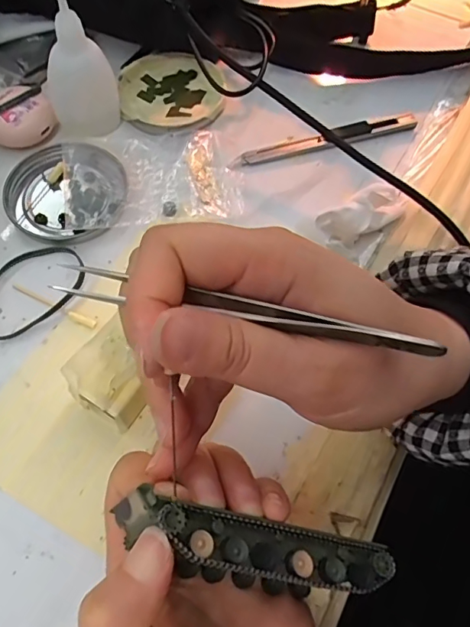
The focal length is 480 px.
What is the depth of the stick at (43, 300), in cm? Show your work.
Opposite edges: (12, 287), (97, 324)
Real size parallel to the image plane ≈ 5.5 cm
Size in the image = sqrt((97 - 12)^2 + (324 - 287)^2) = 93 px
Depth = focal length * real size / size in the image = 480 * 5.5 / 93 = 28.4 cm
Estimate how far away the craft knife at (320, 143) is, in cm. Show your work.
Opposite edges: (233, 161), (415, 119)
Real size parallel to the image plane ≈ 13.2 cm
Size in the image = sqrt((415 - 233)^2 + (161 - 119)^2) = 187 px
Depth = focal length * real size / size in the image = 480 * 13.2 / 187 = 33.9 cm
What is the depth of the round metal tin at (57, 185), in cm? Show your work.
Opposite edges: (2, 192), (127, 192)
Real size parallel to the image plane ≈ 8.3 cm
Size in the image = 127 - 2 = 125 px
Depth = focal length * real size / size in the image = 480 * 8.3 / 125 = 31.9 cm
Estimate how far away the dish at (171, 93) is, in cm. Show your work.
Opposite edges: (119, 98), (224, 98)
Real size parallel to the image plane ≈ 7.9 cm
Size in the image = 224 - 119 = 105 px
Depth = focal length * real size / size in the image = 480 * 7.9 / 105 = 36.1 cm
